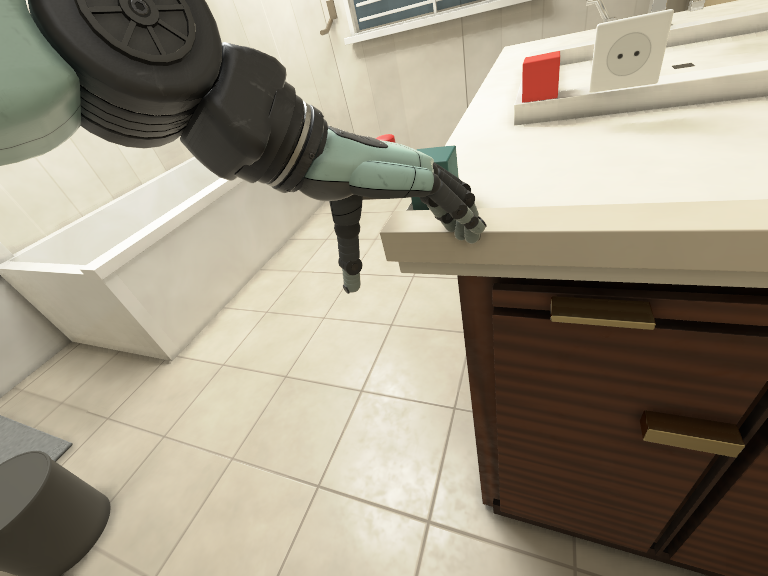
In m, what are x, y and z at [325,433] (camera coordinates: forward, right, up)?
(1.238, -0.202, -0.502)

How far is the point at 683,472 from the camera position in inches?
21.97

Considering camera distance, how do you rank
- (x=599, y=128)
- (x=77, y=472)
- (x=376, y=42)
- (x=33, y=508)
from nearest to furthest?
(x=599, y=128) → (x=33, y=508) → (x=77, y=472) → (x=376, y=42)

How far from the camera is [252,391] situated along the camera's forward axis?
4.786 feet

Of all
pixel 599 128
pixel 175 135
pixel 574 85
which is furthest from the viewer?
pixel 574 85

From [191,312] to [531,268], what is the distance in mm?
1805

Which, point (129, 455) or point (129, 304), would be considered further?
point (129, 304)

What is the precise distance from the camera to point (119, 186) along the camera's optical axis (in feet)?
7.600

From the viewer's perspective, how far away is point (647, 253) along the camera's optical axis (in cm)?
31.1

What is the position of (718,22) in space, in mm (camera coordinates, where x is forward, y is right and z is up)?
(779, 727, 577)

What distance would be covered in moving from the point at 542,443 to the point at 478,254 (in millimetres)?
449

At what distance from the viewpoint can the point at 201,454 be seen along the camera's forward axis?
1279mm

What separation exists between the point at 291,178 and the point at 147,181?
2830 millimetres

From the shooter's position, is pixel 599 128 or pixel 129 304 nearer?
pixel 599 128

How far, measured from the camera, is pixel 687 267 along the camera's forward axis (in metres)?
0.307

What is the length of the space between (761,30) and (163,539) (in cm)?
198.8

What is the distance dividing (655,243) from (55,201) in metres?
2.729

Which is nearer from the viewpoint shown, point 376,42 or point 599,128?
point 599,128

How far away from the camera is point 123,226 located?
2.249m

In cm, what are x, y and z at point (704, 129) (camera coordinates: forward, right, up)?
(46.5, 41.6, 20.6)

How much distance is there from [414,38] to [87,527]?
9.183 ft

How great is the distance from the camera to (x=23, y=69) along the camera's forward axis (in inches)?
5.40

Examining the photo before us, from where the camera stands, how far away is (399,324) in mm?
1580
